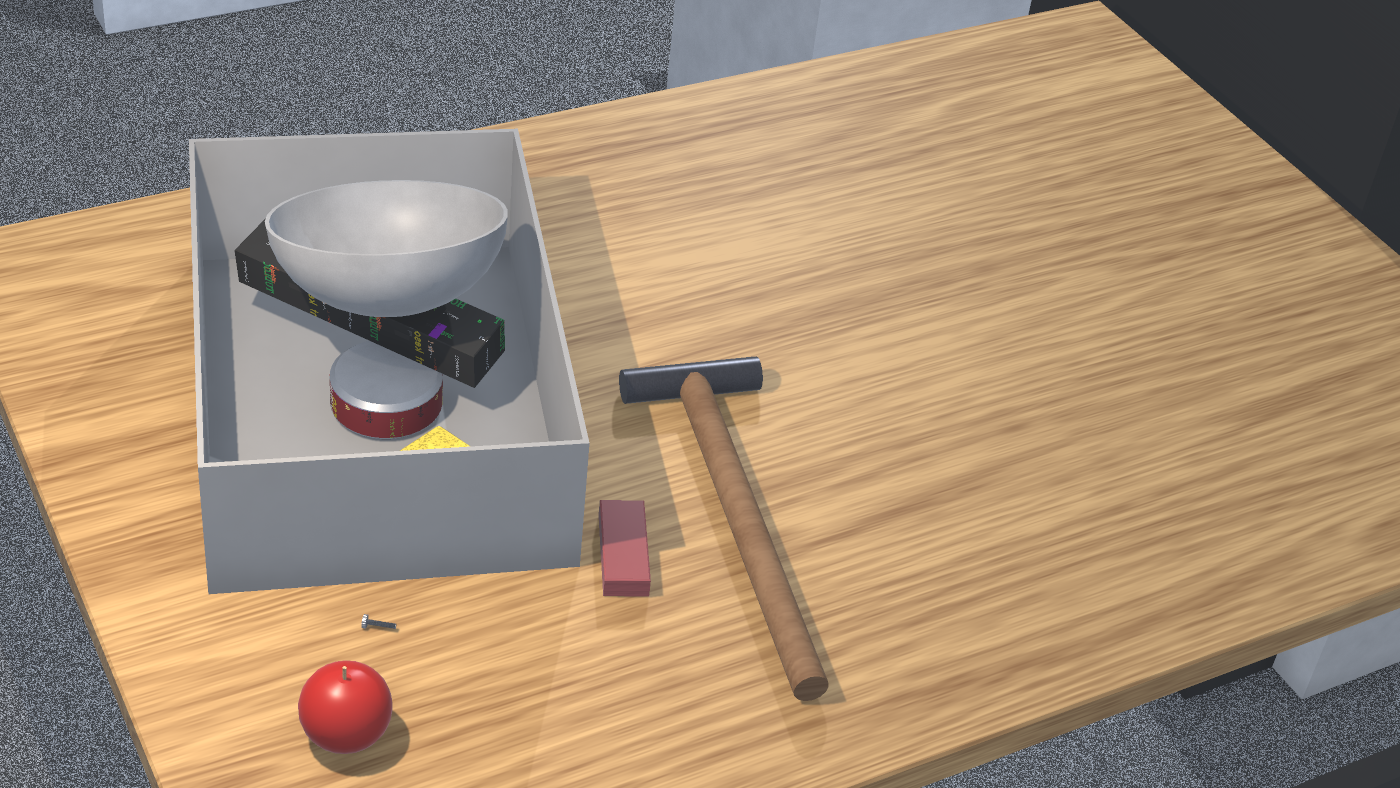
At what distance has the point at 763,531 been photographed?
154.1 centimetres

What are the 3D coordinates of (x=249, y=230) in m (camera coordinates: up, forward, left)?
(0.133, 1.741, 0.367)

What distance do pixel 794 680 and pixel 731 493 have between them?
0.18 m

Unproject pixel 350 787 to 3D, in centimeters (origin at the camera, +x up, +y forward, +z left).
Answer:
(-25.1, 136.4, 22.3)

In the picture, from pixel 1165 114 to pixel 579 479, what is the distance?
861 mm

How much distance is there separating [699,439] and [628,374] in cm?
8.1

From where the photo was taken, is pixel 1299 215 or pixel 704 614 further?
pixel 1299 215

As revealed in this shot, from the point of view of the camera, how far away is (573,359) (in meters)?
1.71

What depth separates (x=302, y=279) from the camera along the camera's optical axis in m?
1.52

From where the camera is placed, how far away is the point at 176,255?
1.76m

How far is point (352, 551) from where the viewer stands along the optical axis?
147.7 cm

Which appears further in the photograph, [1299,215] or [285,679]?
[1299,215]

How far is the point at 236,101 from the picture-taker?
3211 millimetres

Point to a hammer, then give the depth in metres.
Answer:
(736, 498), 1.564 metres

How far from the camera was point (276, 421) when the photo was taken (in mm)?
1613

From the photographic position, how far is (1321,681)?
247.5 centimetres

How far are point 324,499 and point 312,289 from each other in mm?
172

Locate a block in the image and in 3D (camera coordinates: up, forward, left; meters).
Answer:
[624, 548], at (-0.110, 1.524, 0.054)

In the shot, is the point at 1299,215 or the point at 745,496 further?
the point at 1299,215
